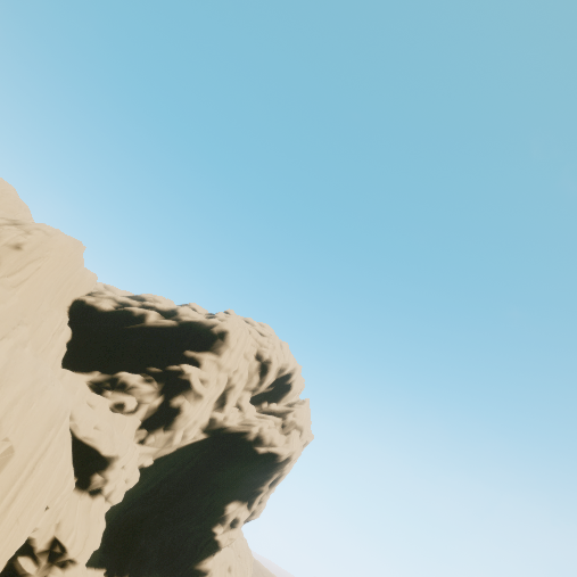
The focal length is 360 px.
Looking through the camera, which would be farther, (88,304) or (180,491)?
(180,491)

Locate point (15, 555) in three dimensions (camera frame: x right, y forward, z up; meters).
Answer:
(-15.64, 20.41, -15.28)

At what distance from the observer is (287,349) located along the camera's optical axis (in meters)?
45.6

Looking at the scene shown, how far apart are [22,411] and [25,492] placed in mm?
3707

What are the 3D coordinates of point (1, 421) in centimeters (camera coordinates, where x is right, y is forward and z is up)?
(-1319, 1646, -613)

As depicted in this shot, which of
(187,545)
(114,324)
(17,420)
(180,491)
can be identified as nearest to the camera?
(17,420)

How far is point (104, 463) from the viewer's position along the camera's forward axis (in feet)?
80.4

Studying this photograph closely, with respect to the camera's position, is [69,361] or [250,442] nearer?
[69,361]

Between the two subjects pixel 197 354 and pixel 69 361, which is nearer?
pixel 69 361

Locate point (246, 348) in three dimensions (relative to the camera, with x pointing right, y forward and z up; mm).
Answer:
(-4823, 40193, -6764)

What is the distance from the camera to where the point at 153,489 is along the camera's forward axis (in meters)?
36.5

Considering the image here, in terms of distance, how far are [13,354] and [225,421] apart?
22.9 metres

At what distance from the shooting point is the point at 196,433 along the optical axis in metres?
36.0

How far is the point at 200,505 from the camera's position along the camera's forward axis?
1545 inches

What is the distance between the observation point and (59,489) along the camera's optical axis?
20189 millimetres

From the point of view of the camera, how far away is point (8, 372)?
1814 centimetres

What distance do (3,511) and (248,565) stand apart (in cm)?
6381

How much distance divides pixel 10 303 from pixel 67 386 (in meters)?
7.01

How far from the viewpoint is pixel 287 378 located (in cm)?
4564

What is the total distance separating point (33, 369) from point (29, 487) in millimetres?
6253

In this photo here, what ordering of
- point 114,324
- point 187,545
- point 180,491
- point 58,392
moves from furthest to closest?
point 187,545, point 180,491, point 114,324, point 58,392

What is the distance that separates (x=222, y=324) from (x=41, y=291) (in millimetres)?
15944

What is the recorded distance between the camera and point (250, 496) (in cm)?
4367
